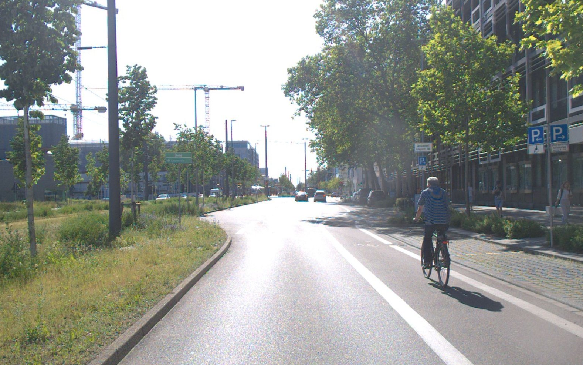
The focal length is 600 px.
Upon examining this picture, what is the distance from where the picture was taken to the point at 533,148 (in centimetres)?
1534

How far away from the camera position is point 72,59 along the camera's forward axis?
10.5 meters

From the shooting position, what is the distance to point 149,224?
2178 cm

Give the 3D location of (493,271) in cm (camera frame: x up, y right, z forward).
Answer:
(-166, 395, 1166)

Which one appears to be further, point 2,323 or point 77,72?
point 77,72

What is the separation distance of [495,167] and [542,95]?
8.58m

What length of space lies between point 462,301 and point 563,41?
7.52 meters

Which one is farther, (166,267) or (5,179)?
(5,179)

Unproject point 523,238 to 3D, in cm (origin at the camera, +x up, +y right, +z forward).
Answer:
(-154, 674, 1732)

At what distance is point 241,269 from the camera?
1226cm

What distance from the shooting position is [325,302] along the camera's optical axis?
333 inches

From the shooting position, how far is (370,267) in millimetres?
12617

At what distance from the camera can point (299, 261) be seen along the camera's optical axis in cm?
1378

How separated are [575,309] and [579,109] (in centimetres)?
2289

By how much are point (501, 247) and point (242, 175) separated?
63.3 metres

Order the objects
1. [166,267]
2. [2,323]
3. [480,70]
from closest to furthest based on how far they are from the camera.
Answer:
[2,323] → [166,267] → [480,70]

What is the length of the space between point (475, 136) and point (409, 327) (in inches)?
694

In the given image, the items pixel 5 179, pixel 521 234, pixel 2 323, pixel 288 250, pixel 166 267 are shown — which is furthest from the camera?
pixel 5 179

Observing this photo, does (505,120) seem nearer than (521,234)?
No

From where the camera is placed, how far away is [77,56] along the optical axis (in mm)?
10452

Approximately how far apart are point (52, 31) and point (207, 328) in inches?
293

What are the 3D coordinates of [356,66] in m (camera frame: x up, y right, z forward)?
(7.83, 4.61, 42.31)

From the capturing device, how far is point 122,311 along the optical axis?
24.0 feet
